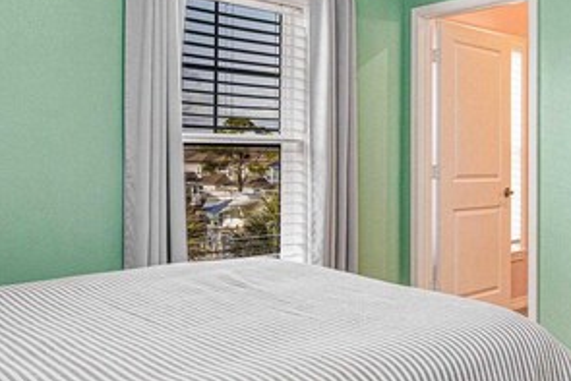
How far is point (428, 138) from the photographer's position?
4017 millimetres

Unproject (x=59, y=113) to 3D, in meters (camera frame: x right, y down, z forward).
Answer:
(-0.91, -0.33, 2.94)

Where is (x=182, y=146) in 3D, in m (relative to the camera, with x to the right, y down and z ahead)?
(-0.46, -0.21, 3.20)

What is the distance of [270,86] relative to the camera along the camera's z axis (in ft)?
11.7

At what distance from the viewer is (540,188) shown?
3265mm

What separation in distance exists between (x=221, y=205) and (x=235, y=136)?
14.2 inches

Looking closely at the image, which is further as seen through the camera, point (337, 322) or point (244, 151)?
point (244, 151)

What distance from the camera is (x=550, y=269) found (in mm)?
3239

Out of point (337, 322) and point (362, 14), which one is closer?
point (337, 322)

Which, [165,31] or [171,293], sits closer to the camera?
[171,293]

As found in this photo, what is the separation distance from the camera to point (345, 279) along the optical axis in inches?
84.7

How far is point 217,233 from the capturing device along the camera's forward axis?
3.41m

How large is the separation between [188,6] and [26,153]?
3.38 feet

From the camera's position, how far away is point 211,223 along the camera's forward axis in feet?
11.2

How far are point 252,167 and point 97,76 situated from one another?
90 centimetres

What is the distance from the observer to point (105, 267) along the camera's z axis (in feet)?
10.0

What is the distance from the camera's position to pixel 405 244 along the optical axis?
406 cm

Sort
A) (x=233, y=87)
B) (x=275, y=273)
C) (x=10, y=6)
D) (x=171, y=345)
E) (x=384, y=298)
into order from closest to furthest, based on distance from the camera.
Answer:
(x=171, y=345) < (x=384, y=298) < (x=275, y=273) < (x=10, y=6) < (x=233, y=87)

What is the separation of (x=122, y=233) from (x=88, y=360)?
5.61ft

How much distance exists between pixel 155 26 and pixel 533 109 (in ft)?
6.24

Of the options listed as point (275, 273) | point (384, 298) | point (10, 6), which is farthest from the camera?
point (10, 6)

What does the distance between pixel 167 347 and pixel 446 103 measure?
3.00 meters

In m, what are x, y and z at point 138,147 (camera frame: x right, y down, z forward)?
(-0.62, -0.19, 3.04)
